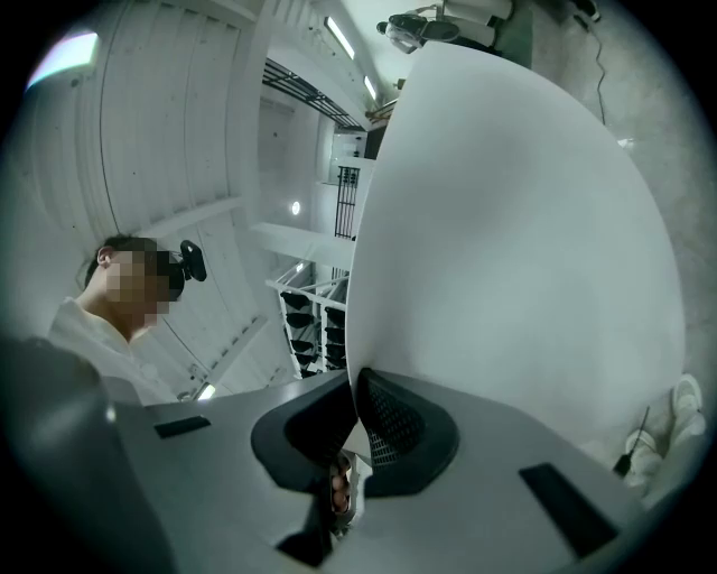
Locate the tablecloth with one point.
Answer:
(504, 247)

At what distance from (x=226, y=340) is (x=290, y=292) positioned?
1.600m

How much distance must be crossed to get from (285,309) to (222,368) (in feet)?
5.139

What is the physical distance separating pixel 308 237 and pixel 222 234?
37.87 inches

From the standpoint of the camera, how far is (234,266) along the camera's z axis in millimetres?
1753

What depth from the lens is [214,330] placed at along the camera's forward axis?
5.619ft

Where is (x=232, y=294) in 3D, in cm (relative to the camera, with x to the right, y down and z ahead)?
(-161.4, 8.8, 184.7)

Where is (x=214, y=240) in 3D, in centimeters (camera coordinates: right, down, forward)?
(-150.6, -48.5, 140.3)

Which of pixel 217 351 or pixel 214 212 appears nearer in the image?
pixel 214 212

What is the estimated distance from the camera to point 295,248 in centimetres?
165.3

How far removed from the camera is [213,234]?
1.373m

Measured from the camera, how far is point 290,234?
164.2cm

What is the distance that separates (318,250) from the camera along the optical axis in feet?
5.161

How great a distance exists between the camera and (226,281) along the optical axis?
1.718 metres

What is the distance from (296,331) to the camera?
1565 millimetres

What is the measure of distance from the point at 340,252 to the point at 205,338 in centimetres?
195.2
